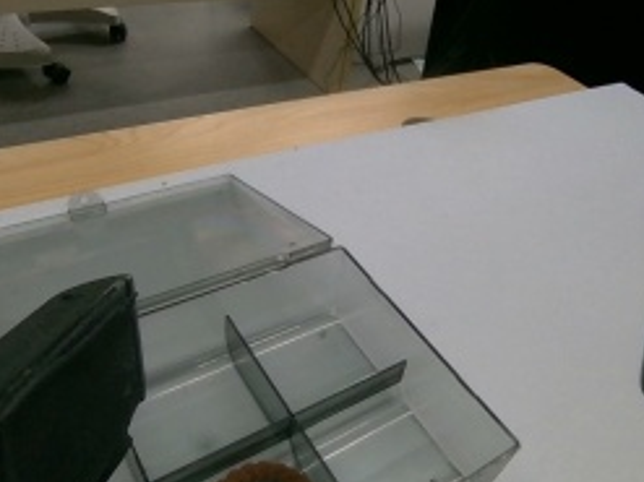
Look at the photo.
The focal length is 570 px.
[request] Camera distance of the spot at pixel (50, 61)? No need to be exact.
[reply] The camera is 62 inches from the spot at pixel (50, 61).
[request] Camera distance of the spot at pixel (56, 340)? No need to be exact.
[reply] The camera is 3 inches from the spot at pixel (56, 340).
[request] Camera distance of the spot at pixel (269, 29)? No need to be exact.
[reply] The camera is 78 inches from the spot at pixel (269, 29).
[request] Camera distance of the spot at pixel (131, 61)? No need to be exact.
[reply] The camera is 71 inches from the spot at pixel (131, 61).
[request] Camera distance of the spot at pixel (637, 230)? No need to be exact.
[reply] The camera is 16 inches from the spot at pixel (637, 230).
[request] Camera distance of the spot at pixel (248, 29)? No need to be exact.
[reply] The camera is 82 inches from the spot at pixel (248, 29).
